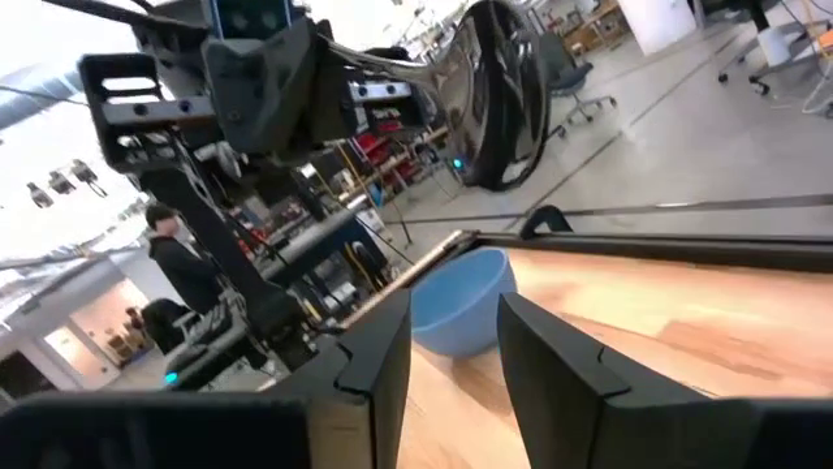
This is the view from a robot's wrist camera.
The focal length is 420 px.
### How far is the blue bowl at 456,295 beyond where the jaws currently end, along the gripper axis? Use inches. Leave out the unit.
15

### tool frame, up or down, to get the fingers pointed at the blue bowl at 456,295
down

